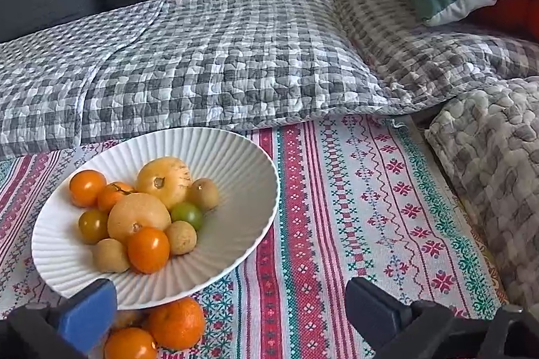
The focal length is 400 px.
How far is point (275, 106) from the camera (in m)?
0.43
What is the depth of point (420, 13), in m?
0.44
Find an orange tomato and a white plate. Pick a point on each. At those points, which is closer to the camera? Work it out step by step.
Orange tomato: pixel (147, 248), depth ≈ 28.1 cm
White plate: pixel (228, 158), depth ≈ 36.5 cm
Depths: 28.1 < 36.5
Closer to the camera: orange tomato
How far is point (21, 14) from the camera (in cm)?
89.8
